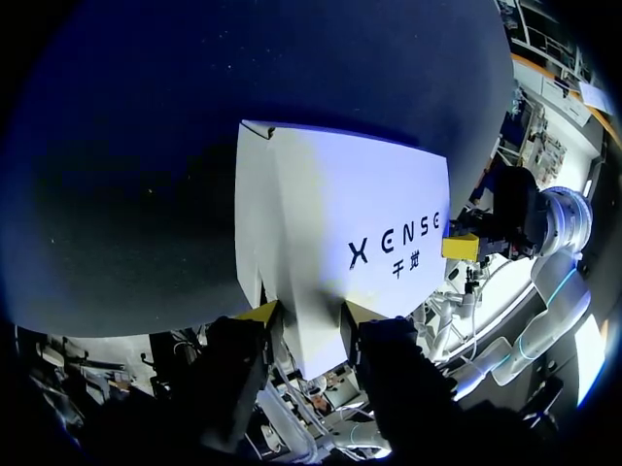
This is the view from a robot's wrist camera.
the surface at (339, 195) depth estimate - 108 millimeters
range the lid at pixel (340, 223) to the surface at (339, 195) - 16 millimeters
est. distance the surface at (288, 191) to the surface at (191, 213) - 78 millimeters
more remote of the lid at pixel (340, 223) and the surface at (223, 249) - the surface at (223, 249)
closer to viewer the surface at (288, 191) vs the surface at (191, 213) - the surface at (288, 191)
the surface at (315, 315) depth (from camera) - 110 millimeters
